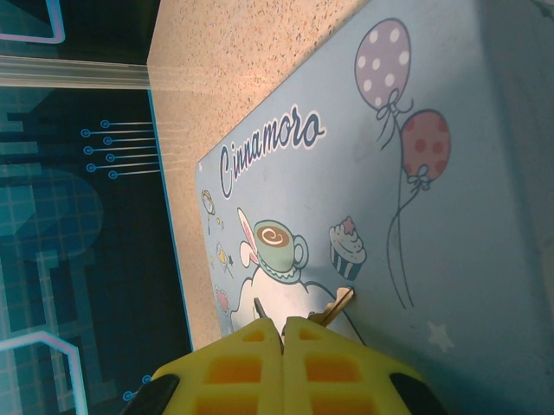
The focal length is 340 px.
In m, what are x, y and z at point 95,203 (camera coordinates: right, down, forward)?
(-0.373, -0.015, 0.687)

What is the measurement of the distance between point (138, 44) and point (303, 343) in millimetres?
741

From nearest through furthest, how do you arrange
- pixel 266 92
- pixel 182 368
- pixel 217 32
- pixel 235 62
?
pixel 182 368 → pixel 266 92 → pixel 235 62 → pixel 217 32

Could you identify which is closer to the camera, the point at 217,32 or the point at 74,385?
the point at 217,32

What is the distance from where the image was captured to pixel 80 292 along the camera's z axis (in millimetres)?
655

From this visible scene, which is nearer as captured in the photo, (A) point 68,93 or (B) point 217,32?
(B) point 217,32

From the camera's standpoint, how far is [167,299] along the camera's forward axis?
72.7 cm

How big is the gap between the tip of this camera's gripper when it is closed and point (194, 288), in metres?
0.516

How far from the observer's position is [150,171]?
0.745m

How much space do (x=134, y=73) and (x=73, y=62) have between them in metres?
0.115

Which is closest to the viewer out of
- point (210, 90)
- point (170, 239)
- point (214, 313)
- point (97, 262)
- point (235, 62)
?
point (235, 62)

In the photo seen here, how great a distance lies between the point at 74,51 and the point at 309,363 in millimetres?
777

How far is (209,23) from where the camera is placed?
35.3 centimetres

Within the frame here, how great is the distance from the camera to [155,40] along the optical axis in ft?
1.947

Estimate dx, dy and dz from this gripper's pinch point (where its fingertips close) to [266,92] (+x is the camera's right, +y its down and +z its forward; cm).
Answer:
(-1.1, -12.8, 17.5)

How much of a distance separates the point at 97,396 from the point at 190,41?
0.656 m

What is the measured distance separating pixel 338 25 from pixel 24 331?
72.4cm

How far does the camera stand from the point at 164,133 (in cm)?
63.1

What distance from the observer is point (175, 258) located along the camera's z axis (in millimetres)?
745

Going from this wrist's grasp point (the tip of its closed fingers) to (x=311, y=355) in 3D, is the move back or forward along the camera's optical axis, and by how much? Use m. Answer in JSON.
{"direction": "back", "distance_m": 0.022}

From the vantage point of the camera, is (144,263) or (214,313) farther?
(144,263)

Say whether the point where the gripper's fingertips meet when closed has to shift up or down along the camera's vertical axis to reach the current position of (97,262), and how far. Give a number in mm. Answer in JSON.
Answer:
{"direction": "down", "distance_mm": 69}

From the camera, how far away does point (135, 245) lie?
2.337 ft

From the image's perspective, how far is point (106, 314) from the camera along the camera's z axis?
671mm

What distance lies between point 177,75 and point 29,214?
0.405 meters

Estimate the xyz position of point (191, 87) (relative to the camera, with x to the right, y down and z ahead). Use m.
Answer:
(-0.112, -0.160, 0.438)

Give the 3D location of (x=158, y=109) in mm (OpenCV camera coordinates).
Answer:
(-227, -194, 643)
